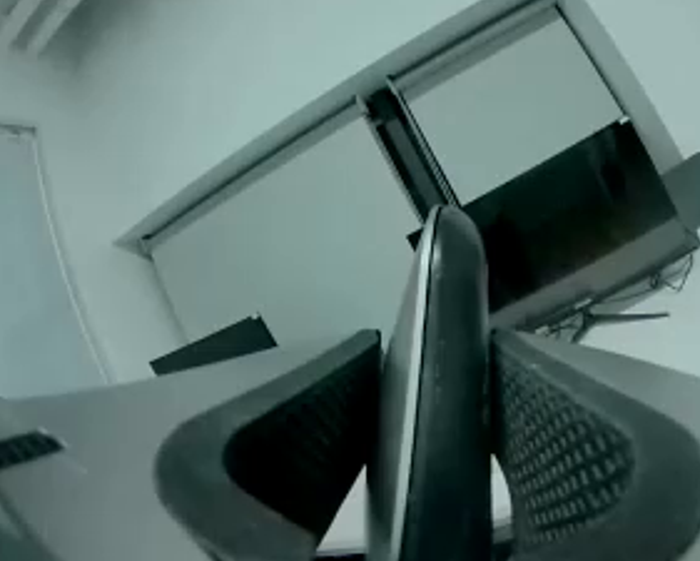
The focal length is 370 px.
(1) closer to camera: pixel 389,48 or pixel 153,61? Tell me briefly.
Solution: Pixel 389,48, it seems.
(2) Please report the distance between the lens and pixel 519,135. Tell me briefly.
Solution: Close to 3.7 ft.
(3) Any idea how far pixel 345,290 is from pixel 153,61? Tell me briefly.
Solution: Around 4.3 ft, point to point.
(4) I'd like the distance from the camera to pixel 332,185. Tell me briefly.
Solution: Estimated at 4.5 ft.
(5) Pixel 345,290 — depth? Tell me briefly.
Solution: Approximately 4.8 ft.
